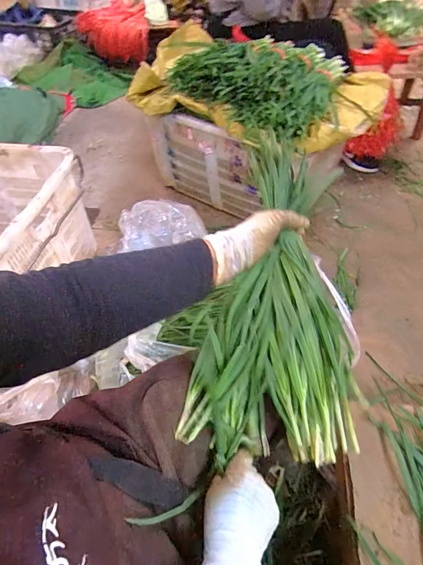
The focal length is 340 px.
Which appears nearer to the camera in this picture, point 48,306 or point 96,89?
point 48,306

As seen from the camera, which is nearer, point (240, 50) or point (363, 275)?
point (240, 50)

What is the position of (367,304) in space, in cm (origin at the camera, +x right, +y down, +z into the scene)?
(49.1, 6.8, 106.1)

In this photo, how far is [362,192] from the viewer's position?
4.549ft

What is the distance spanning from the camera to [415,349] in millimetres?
980

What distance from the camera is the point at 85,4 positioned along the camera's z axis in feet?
6.550

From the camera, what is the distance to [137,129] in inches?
71.37

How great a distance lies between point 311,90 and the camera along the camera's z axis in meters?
0.984

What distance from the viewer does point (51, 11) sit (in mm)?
2103

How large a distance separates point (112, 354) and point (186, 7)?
1.968 m

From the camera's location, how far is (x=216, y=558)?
1.068 ft

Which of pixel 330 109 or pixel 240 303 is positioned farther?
pixel 330 109

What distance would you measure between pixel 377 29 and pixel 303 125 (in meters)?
0.971

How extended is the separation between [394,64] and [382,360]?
1055 mm

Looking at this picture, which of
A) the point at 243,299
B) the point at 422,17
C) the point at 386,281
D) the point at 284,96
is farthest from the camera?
the point at 422,17

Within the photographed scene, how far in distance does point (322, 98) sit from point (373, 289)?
0.602 meters

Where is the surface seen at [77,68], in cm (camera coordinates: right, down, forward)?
(-79.5, -126.8, 200.6)

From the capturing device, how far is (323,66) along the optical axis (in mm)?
1095

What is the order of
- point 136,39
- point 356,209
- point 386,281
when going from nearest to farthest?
point 386,281 < point 356,209 < point 136,39

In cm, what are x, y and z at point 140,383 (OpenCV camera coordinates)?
(-10.0, 14.2, 47.4)

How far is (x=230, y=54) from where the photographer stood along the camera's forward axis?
96.5cm

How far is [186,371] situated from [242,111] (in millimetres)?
747

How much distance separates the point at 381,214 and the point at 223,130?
0.733m
